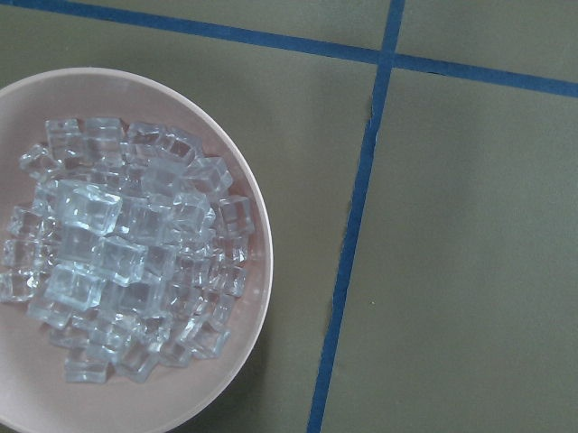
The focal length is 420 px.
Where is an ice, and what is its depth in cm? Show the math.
Location: (75, 288)
Edge pixels: (50, 278), (100, 295)
Span in the image = √((100 - 50)² + (295 - 278)²) = 53 px
Actual span ≈ 3.6 cm
Distance = focal length × actual span / span in the image = 420 × 3.6 / 53 = 28.5 cm
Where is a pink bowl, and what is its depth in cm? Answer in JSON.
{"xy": [39, 401], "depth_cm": 25.0}
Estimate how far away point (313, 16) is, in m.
0.307
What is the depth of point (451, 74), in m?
0.301
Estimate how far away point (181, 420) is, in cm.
22.1
